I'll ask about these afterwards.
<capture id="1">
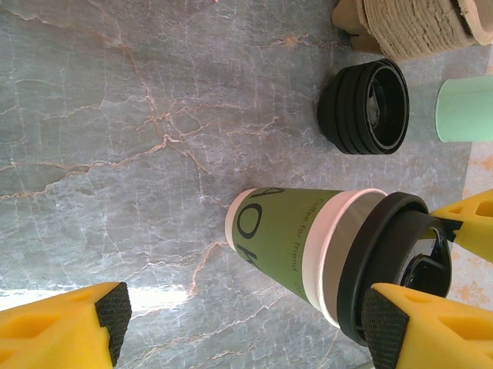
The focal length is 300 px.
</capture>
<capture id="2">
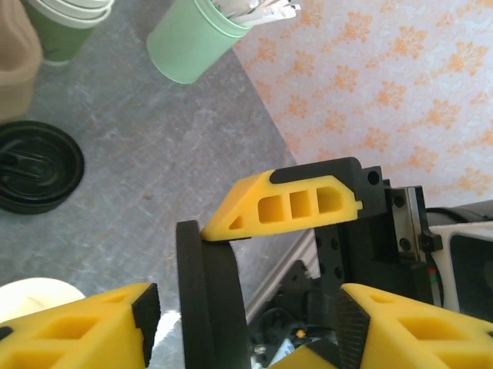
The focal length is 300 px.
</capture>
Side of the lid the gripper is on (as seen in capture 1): left
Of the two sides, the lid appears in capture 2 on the left.
